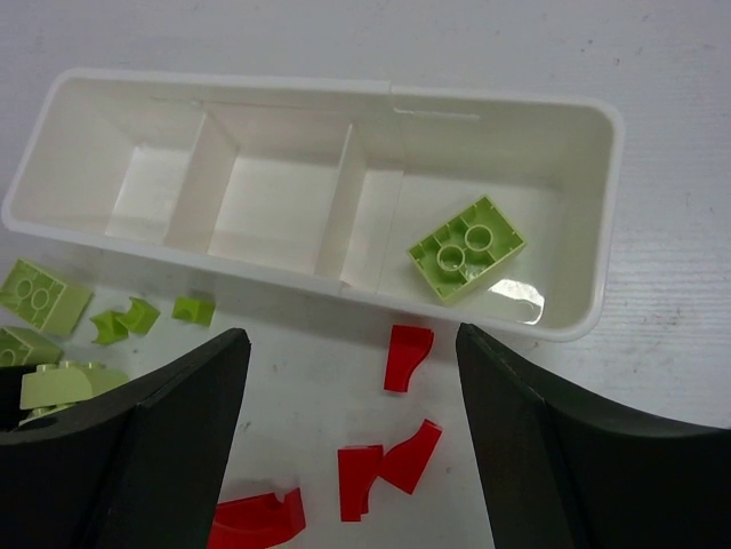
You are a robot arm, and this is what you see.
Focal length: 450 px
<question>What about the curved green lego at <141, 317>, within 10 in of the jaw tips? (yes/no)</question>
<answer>yes</answer>
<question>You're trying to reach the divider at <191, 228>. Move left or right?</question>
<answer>left</answer>
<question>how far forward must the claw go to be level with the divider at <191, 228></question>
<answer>4.0 in</answer>
